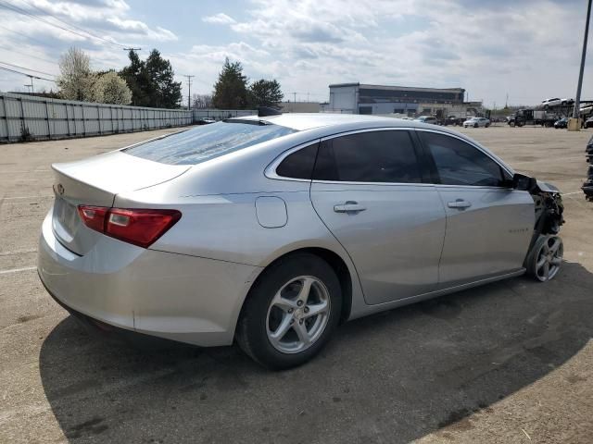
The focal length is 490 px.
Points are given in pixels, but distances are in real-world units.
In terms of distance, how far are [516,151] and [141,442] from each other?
73.6ft

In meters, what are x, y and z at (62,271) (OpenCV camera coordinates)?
(-1.33, 0.28, 2.81)

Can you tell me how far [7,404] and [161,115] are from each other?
196 ft

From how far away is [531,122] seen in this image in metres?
66.1

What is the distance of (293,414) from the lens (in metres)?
2.72

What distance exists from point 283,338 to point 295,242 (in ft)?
2.29

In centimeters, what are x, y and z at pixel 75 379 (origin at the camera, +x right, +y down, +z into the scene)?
(-133, 95, 297)

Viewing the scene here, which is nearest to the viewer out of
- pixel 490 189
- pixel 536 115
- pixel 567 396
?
pixel 567 396

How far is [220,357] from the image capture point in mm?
3311

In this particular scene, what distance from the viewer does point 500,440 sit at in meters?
2.58

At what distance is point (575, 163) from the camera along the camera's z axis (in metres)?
16.9

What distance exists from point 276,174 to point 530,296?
2985 millimetres

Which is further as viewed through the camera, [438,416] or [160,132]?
[160,132]

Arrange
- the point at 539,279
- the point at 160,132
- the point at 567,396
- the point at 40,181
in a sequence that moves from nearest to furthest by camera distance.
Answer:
the point at 567,396 → the point at 539,279 → the point at 40,181 → the point at 160,132

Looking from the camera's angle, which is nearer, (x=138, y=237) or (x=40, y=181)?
(x=138, y=237)

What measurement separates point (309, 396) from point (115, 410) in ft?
3.57

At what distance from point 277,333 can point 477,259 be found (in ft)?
6.60

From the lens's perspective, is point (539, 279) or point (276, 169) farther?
point (539, 279)

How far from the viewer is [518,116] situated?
6650 cm

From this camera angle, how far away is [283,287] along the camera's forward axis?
2.95 metres

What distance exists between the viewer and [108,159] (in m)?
3.44

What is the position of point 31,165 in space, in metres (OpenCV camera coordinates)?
(-7.85, -1.68, 14.59)

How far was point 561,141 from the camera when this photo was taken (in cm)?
2911
